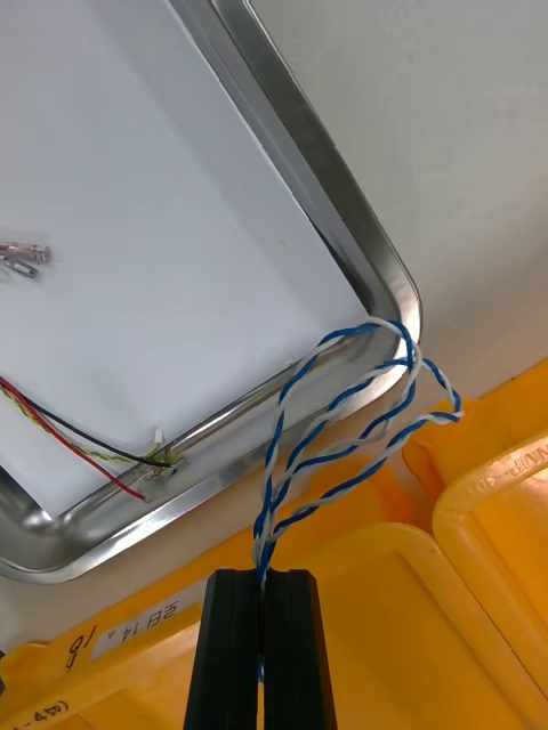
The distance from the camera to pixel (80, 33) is 0.179 meters.
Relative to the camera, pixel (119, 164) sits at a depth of 0.195 meters.
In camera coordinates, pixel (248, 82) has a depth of 0.168 meters.
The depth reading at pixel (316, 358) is 0.223 meters.
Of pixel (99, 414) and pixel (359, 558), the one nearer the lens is pixel (359, 558).
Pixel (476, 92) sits 0.191 meters from the camera.
